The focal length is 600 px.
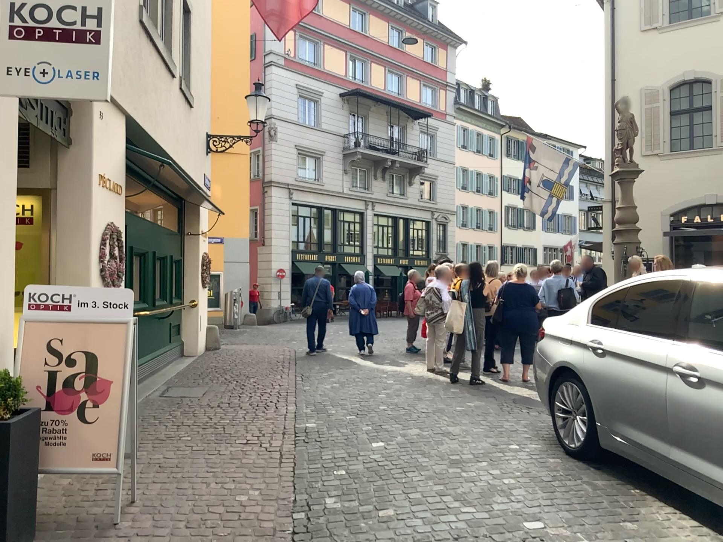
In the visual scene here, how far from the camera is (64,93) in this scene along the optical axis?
335 cm

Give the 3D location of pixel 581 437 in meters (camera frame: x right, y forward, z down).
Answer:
(1.67, 4.45, 1.23)

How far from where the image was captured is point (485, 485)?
3998 millimetres

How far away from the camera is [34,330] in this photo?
3.58 metres

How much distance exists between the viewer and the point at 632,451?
3848 millimetres

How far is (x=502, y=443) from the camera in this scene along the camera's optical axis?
4961 millimetres

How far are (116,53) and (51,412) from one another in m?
2.10

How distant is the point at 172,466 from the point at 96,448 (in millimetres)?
996

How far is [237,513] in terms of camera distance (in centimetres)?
366

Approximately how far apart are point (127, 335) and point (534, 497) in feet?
8.86

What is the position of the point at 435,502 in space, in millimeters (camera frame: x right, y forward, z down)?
(491, 3725, 1430)

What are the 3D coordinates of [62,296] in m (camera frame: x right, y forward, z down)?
(-1.80, 3.69, 0.15)

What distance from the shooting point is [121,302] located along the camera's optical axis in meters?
3.72

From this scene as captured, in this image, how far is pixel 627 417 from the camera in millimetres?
3861

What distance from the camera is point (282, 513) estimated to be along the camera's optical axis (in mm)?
3662

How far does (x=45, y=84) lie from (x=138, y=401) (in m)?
1.94
